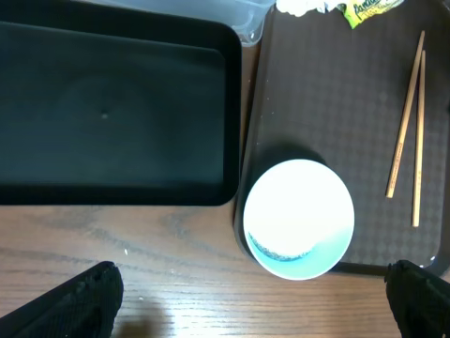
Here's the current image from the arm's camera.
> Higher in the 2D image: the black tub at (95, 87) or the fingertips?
the black tub at (95, 87)
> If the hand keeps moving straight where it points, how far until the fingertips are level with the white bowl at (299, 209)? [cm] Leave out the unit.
22
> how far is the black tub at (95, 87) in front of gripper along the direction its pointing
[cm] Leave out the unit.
24
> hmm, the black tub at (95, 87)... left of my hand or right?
left
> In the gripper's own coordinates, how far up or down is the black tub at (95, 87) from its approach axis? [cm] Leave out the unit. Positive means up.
1
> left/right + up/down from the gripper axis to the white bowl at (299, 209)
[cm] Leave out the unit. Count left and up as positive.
(-5, -12)
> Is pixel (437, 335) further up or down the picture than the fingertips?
down
